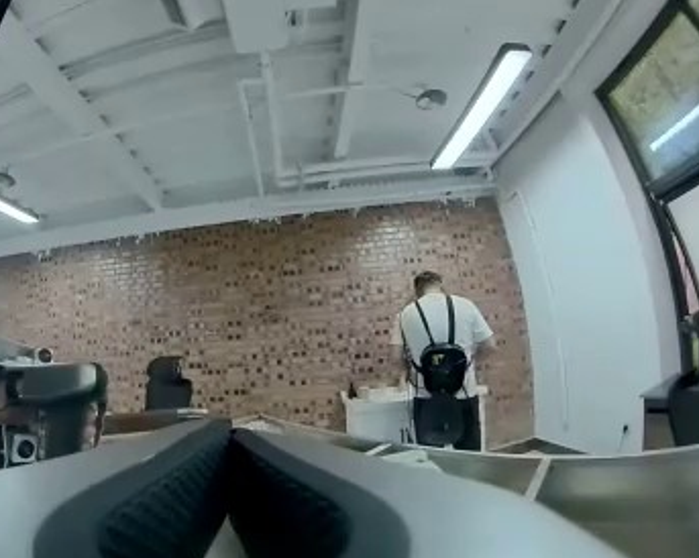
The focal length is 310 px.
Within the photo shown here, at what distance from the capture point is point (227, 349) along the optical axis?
2468 millimetres

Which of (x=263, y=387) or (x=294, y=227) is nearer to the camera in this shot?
(x=263, y=387)

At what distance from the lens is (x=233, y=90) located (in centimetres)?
174.3

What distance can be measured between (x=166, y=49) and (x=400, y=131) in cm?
188.6

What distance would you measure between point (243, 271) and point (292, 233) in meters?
0.573

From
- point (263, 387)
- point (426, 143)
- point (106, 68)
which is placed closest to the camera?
point (106, 68)

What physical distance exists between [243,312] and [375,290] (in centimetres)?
116.2

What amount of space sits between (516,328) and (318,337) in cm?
179.5

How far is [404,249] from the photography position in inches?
112.39

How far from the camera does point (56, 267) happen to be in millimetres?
2249

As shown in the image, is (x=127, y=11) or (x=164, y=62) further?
(x=164, y=62)

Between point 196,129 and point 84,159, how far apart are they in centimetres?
101.2

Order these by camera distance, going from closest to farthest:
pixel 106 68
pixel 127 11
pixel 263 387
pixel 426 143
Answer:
pixel 127 11
pixel 106 68
pixel 263 387
pixel 426 143

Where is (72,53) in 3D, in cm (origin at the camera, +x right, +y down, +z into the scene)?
(-140.7, -130.5, 99.2)

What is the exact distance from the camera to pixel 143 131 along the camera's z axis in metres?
1.749

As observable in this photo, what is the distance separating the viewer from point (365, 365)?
8.472ft

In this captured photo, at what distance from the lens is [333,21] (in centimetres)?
146.0

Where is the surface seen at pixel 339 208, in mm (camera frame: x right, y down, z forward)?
(-76, -632, 2803)

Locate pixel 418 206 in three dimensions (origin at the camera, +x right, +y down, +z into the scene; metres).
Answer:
(0.661, -0.664, 2.973)

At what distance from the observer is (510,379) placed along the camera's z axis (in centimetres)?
274.0

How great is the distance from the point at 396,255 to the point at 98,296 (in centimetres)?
286.8

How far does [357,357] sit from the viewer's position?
259.3cm

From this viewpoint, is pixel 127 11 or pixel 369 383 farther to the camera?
pixel 369 383
